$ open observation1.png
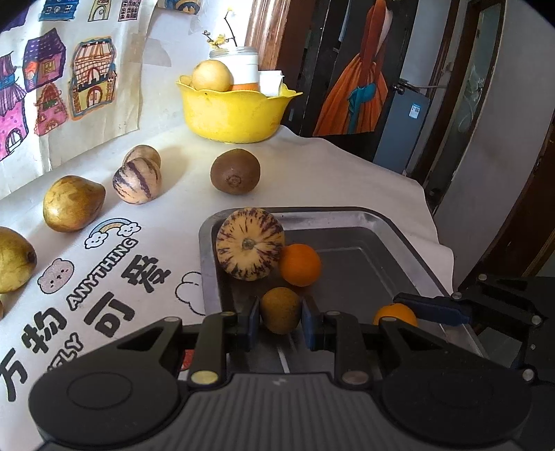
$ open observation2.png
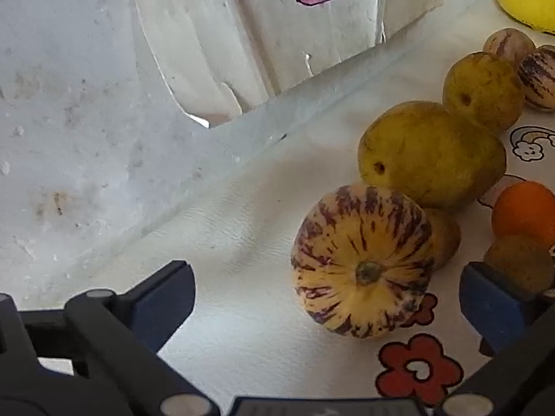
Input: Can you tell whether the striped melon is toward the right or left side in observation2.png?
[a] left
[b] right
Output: b
